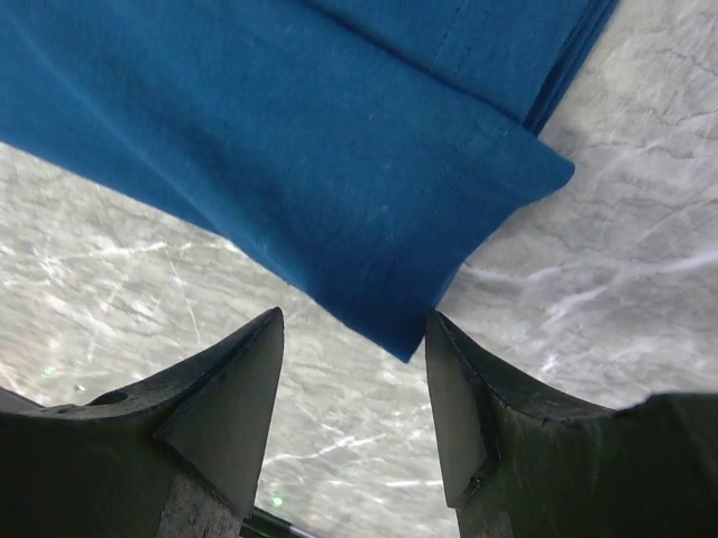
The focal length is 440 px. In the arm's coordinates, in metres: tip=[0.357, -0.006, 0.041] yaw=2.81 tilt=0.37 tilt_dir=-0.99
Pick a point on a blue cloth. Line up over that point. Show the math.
Blue cloth: pixel (350, 139)
Where the gripper would land: (366, 291)
Error right in the image: about -0.007 m
Error up in the image: about 0.054 m
Image right, in the arm's axes = (cos(yaw), sin(yaw)) = (cos(2.81), sin(2.81)) = (-0.946, 0.326)
Image up, in the arm's axes = (-sin(yaw), cos(yaw)) = (-0.326, -0.946)
Move = error right * image right + error up * image up = -0.007 * (-0.946, 0.326) + 0.054 * (-0.326, -0.946) = (-0.011, -0.053) m
Goal = tip + move = (0.357, -0.006) + (-0.011, -0.053) = (0.346, -0.059) m
Distance to move = sqrt((-0.011)^2 + (-0.053)^2) = 0.054 m
Lined up already (within 0.02 m)? 0.054 >= 0.02, so no
